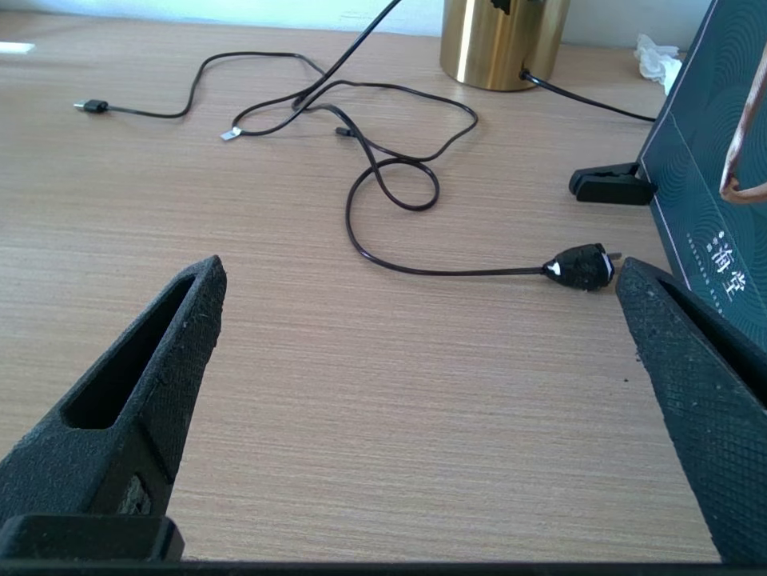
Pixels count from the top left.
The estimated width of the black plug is 3 cm.
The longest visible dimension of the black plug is 4 cm.
